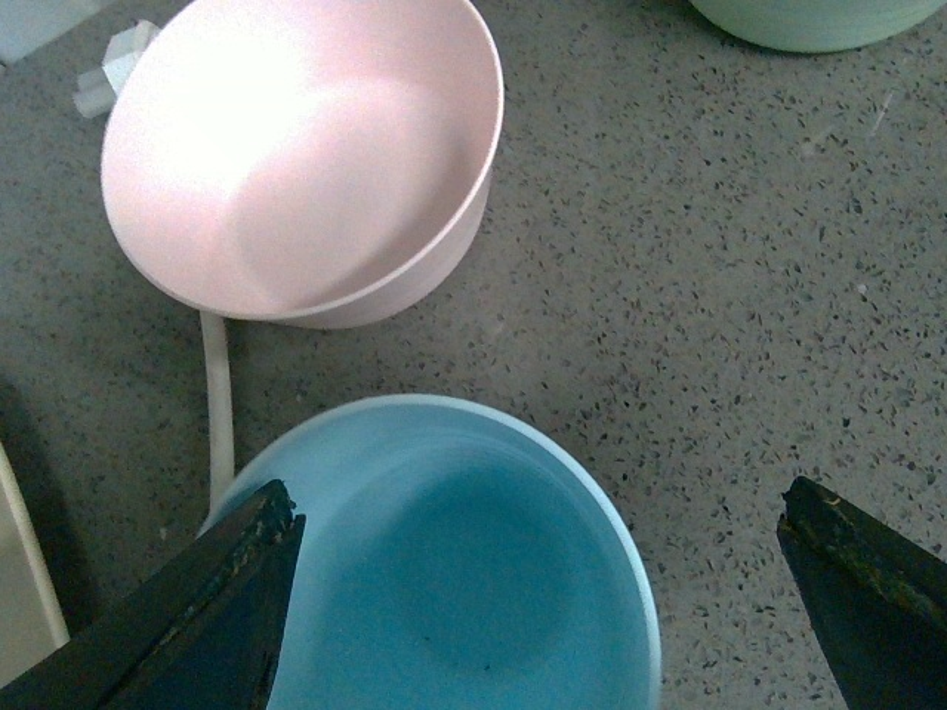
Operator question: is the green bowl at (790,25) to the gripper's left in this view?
no
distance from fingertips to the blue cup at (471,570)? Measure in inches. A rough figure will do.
3 inches
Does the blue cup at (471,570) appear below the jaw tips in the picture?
yes
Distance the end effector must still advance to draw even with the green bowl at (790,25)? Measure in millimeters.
128 millimeters
